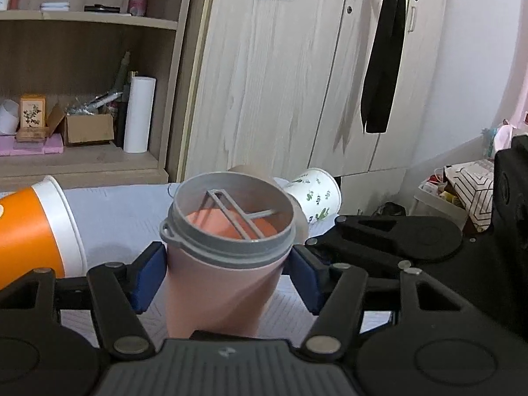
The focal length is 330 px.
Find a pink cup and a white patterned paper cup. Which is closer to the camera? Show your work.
Pink cup: pixel (226, 252), depth ≈ 12.2 cm
White patterned paper cup: pixel (317, 190), depth ≈ 38.8 cm
Depths: 12.2 < 38.8
Closer: pink cup
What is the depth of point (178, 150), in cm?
69.9
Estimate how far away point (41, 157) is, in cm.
63.1
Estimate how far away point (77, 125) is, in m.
0.693
